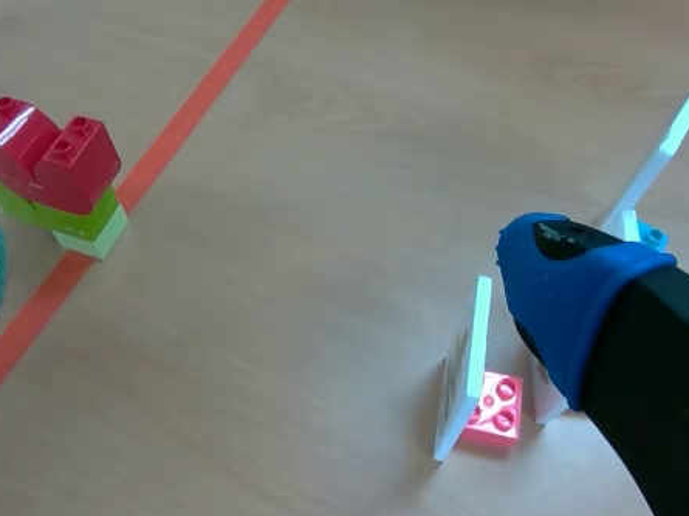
Estimate how far point x=243, y=476 lies from point x=113, y=48 in the physical scene. Measure in m. Roughly is fine.
0.35
Which lies at a shorter distance from the camera: point x=79, y=326 or point x=123, y=110?
point x=79, y=326
What's the camera's distance to point x=113, y=48? Measure in m. Roughly is fine.
0.47
For this image, is the camera closer to point x=324, y=24 or not, when compared with point x=298, y=484? True or false?
False
